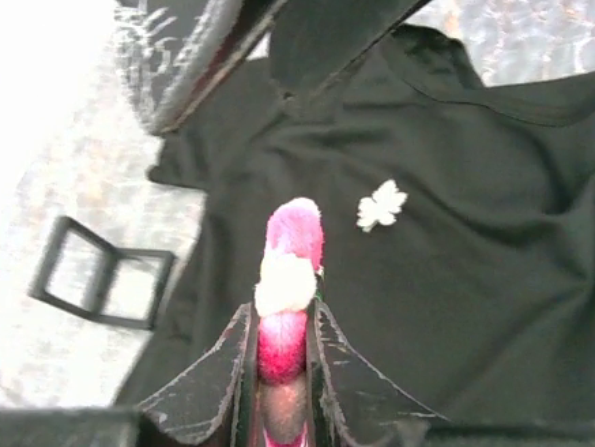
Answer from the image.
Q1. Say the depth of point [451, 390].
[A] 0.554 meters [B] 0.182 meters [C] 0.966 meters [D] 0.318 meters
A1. [D] 0.318 meters

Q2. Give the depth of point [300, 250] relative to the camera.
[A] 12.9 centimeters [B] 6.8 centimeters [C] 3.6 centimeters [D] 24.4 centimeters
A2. [A] 12.9 centimeters

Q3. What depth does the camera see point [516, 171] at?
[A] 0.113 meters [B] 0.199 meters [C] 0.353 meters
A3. [C] 0.353 meters

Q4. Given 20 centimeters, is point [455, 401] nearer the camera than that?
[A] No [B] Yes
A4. [A] No

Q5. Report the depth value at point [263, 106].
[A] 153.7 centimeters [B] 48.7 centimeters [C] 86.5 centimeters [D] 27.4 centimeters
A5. [B] 48.7 centimeters

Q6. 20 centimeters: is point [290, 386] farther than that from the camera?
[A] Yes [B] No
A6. [B] No

